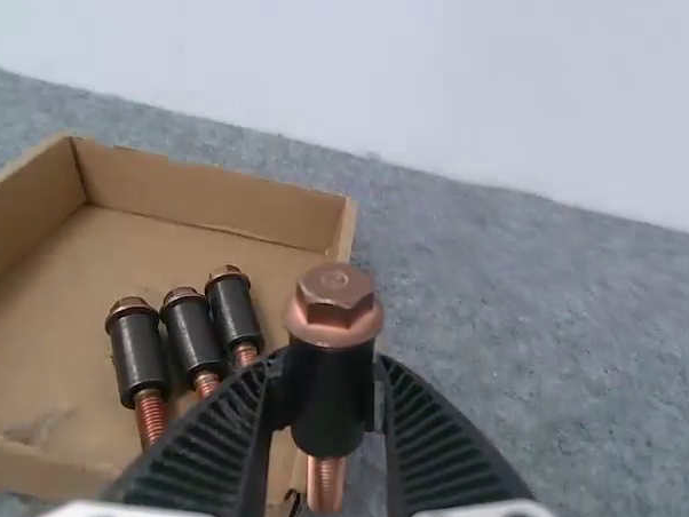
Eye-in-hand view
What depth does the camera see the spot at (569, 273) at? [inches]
16.8 inches.
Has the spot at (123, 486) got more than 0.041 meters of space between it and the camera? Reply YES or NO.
YES
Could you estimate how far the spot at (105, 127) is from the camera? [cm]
About 48.0 centimeters.
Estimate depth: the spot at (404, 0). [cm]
Its depth is about 42.8 centimeters.
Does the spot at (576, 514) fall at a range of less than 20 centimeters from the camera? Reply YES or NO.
NO
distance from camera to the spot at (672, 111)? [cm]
The camera is 45.4 centimeters from the spot at (672, 111).
